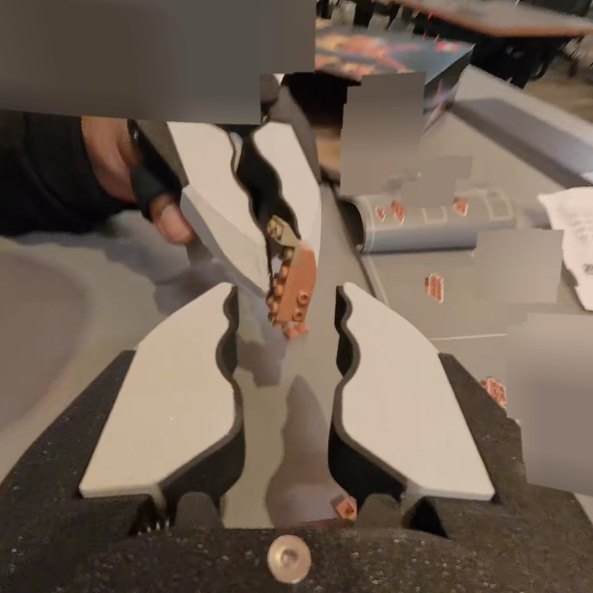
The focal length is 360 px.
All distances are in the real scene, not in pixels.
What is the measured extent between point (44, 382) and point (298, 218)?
0.176 m

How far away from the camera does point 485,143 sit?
486mm

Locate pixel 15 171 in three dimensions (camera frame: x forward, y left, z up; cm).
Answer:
(24.8, 19.6, 8.6)

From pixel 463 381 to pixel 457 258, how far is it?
24.1 centimetres

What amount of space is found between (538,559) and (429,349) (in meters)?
0.050

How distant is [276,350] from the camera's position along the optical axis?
231 millimetres

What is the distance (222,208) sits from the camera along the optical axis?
151 mm

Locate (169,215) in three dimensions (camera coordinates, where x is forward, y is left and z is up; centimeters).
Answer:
(16.7, 5.9, 3.7)

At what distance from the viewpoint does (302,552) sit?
5.0cm

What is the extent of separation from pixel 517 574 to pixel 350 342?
0.188ft

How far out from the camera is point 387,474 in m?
0.064

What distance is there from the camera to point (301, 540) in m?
0.050

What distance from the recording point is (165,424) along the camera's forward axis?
0.233ft

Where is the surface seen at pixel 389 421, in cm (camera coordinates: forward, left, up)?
(7.4, -1.9, -2.7)

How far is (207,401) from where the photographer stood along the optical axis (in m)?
0.077

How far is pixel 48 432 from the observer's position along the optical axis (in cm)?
6.8
